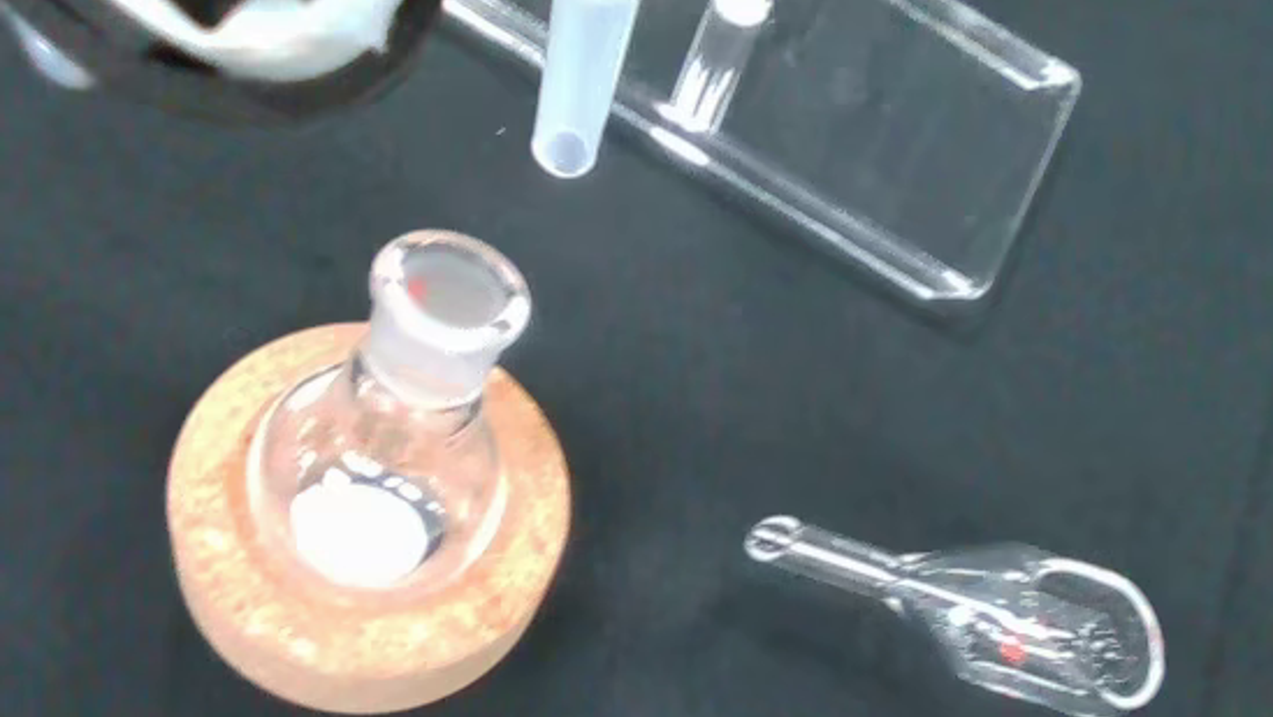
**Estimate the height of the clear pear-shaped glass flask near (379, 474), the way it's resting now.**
10.0 centimetres

